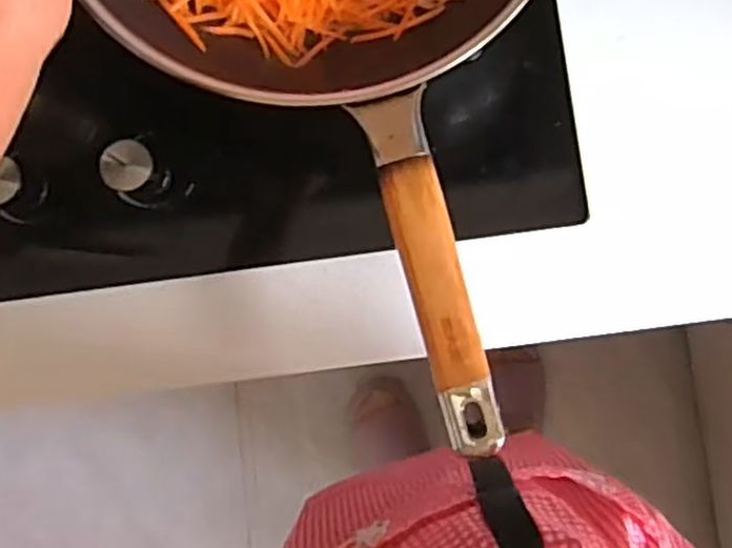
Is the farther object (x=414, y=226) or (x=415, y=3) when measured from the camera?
(x=415, y=3)

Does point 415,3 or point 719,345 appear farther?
point 719,345

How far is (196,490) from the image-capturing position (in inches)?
56.43

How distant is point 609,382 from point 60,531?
3.288ft

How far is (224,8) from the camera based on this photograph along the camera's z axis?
525mm

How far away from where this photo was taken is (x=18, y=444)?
1506 millimetres

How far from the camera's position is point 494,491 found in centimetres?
49.8

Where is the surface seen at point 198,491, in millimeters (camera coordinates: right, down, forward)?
(-276, 369, 1432)

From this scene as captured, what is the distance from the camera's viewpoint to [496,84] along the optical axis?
2.513ft

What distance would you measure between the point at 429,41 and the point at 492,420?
0.844 feet

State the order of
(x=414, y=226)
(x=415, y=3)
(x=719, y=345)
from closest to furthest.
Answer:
1. (x=414, y=226)
2. (x=415, y=3)
3. (x=719, y=345)

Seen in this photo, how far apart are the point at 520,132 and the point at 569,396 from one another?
0.84 m

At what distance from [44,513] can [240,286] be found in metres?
1.06

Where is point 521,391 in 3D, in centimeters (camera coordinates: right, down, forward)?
(27.9, 20.3, 135.2)

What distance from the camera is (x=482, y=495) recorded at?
1.636 ft

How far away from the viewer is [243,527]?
1.43 meters

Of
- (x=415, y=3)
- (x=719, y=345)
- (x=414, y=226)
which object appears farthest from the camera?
(x=719, y=345)

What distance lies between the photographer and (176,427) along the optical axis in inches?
57.21

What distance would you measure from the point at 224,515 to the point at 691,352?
0.85 metres

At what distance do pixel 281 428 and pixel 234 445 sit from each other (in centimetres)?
8.6

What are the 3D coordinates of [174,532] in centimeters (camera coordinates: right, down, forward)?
(-31.5, 43.7, 143.6)

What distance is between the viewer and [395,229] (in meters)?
0.43
